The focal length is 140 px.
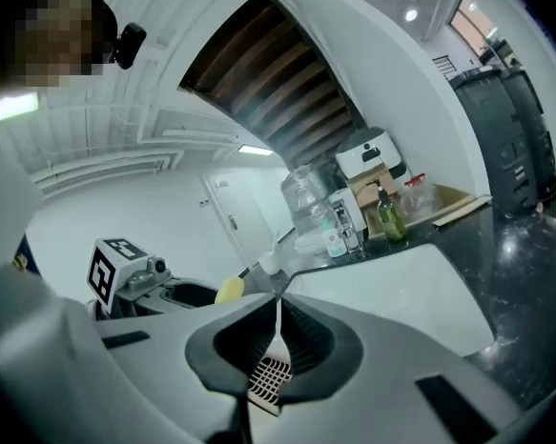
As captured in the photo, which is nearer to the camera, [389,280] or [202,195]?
[389,280]

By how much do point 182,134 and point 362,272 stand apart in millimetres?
2445

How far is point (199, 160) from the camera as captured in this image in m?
2.542

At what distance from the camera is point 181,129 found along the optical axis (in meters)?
1.554

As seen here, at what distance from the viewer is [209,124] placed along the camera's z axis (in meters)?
1.995

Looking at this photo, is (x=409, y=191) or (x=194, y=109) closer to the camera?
(x=409, y=191)

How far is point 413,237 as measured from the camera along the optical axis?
0.310 metres

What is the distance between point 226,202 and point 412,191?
278.7 centimetres

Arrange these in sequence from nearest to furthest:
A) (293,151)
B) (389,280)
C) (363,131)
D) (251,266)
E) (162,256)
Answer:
(389,280) → (363,131) → (162,256) → (293,151) → (251,266)

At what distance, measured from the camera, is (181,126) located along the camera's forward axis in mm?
1700

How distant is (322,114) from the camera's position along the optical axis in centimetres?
161.4

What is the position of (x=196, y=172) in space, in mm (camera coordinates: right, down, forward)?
(-1519, -921, 2433)

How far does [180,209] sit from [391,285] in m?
2.548

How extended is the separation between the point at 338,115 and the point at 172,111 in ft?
7.419

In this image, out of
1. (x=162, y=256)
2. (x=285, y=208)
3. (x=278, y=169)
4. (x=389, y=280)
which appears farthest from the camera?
(x=278, y=169)

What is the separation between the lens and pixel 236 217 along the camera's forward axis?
9.220ft

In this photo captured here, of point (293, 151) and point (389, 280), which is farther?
point (293, 151)

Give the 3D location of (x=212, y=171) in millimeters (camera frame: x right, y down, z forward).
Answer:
(-1338, -1037, 2705)

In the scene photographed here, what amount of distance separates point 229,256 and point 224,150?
82.31 inches

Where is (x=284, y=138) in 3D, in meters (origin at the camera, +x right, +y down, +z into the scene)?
(0.095, -1.250, 1.980)

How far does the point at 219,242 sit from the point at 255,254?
790 millimetres

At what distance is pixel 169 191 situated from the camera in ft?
6.410

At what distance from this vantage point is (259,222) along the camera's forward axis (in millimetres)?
3267
